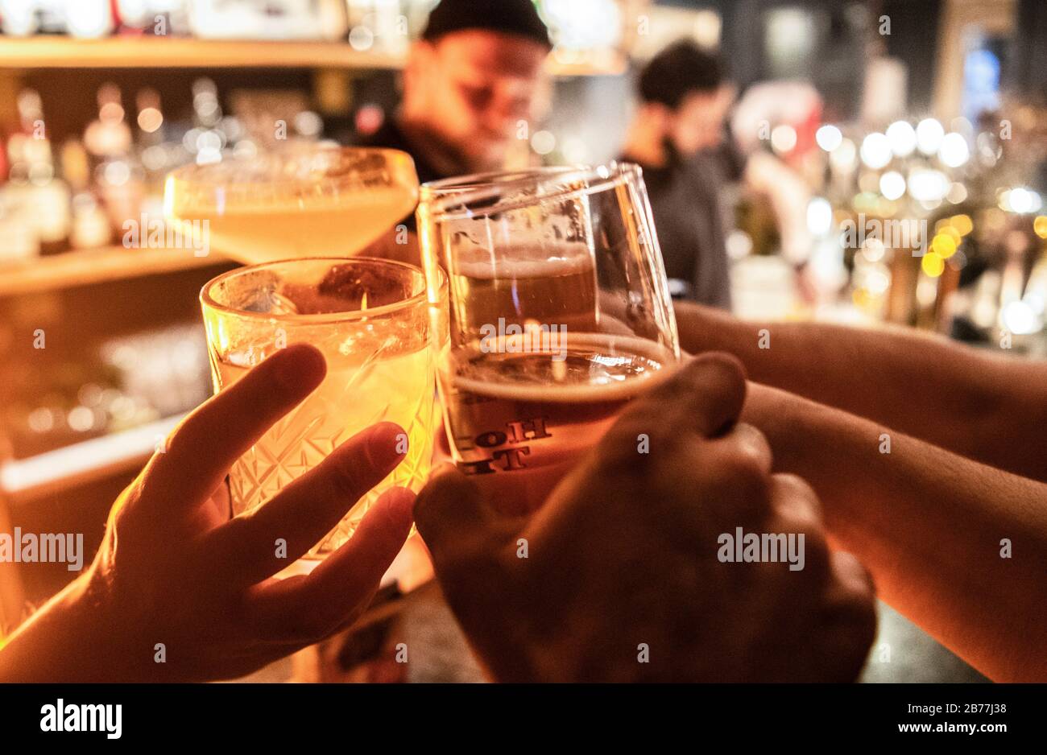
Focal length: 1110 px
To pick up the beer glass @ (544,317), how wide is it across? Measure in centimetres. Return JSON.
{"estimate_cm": 7}
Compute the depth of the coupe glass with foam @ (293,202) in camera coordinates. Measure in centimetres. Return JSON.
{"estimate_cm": 47}
